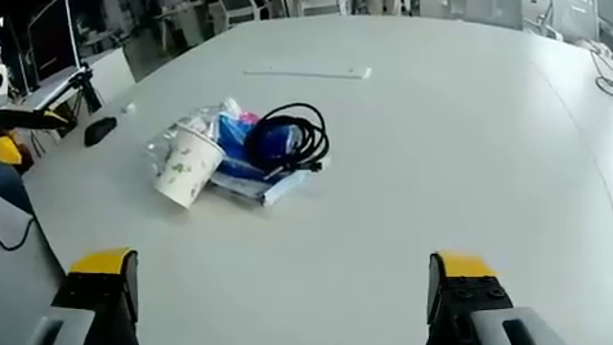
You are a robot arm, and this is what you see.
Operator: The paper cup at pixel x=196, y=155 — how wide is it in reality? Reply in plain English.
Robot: Around 2.1 inches, I'd say.
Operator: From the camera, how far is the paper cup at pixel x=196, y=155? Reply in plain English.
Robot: Approximately 11.9 inches.
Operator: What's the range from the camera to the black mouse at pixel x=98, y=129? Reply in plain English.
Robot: About 21.2 inches.
